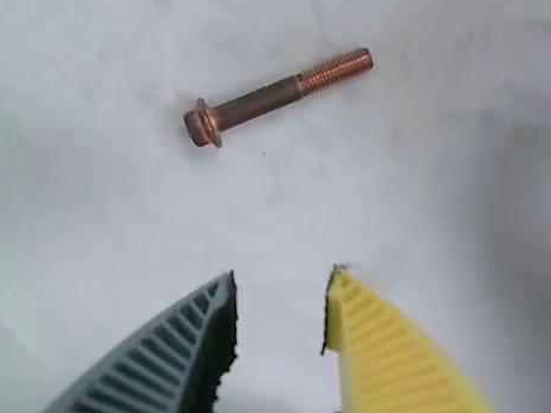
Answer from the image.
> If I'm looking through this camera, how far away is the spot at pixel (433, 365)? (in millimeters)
In camera coordinates, the spot at pixel (433, 365) has a depth of 95 mm.
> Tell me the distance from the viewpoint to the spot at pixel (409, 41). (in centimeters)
The depth of the spot at pixel (409, 41) is 20.4 cm.
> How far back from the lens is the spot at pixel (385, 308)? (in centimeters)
From the lens, the spot at pixel (385, 308) is about 11.0 cm away.
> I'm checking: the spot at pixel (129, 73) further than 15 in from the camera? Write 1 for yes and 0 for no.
0
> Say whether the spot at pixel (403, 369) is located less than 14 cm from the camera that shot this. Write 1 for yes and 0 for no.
1
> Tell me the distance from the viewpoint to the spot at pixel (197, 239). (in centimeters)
The spot at pixel (197, 239) is at a depth of 22.8 cm.
